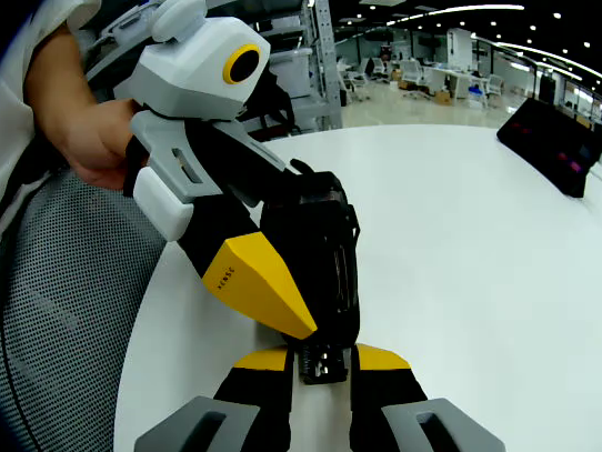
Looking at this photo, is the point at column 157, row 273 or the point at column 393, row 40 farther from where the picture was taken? point at column 393, row 40
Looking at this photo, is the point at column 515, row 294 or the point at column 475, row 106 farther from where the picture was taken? point at column 475, row 106
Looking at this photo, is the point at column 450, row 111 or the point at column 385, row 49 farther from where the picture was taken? point at column 385, row 49
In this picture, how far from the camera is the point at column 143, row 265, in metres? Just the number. 0.23
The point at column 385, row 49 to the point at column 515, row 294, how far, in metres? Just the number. 5.85
